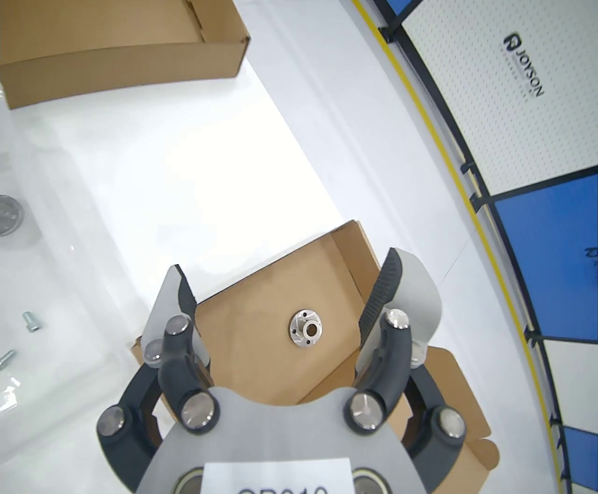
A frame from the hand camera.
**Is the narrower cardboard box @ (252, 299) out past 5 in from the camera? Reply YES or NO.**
YES

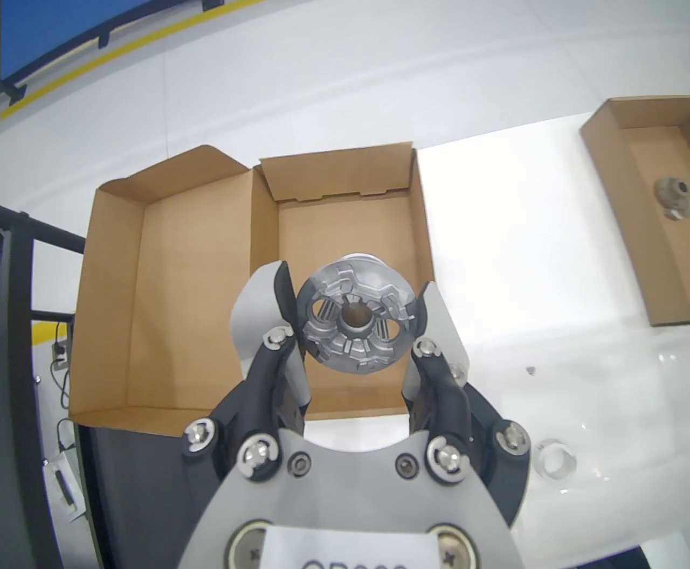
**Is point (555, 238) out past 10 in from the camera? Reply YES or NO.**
YES

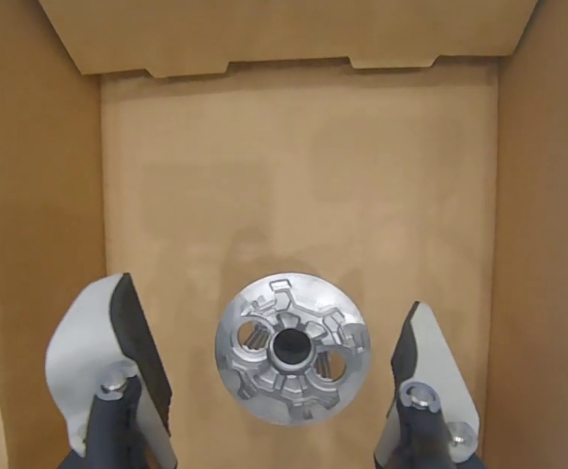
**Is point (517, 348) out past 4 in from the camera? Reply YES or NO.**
YES

